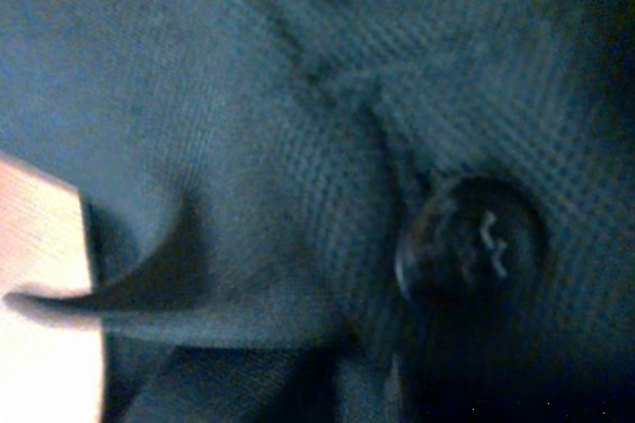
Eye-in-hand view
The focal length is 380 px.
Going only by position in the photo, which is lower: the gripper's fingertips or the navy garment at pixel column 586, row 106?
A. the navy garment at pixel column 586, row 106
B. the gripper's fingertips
B

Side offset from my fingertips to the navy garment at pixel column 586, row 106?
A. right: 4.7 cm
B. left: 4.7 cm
A

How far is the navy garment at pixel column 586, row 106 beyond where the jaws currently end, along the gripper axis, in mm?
11 mm

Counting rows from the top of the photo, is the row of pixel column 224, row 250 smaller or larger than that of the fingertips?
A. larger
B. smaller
B

